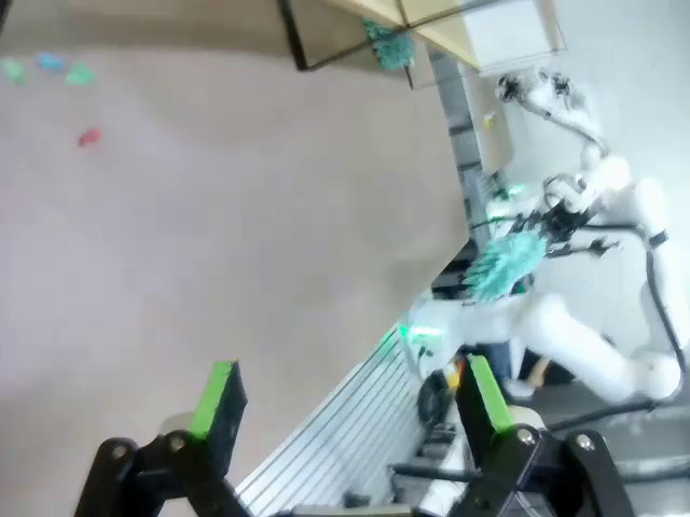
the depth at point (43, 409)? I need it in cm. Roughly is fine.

Roughly 20 cm

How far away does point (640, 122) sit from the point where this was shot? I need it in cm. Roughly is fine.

Roughly 238 cm

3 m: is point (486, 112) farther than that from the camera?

No

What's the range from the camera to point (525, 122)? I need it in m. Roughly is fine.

Roughly 2.94 m

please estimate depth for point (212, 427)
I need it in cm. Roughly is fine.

Roughly 10 cm

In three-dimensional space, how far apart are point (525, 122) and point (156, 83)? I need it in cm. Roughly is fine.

Roughly 331 cm

